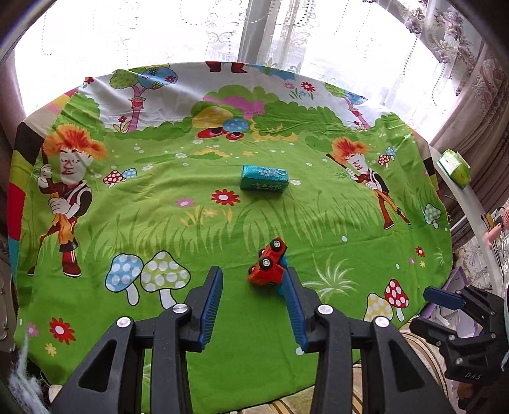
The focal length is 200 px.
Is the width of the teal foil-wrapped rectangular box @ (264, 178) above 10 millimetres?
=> Yep
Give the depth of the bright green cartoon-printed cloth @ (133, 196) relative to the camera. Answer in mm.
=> 256 millimetres
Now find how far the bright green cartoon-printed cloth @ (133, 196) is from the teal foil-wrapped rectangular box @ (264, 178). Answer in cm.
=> 19.9 centimetres
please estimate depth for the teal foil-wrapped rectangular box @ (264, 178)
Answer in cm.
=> 28.0 centimetres
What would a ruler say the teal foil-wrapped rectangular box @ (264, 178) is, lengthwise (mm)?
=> 71 millimetres
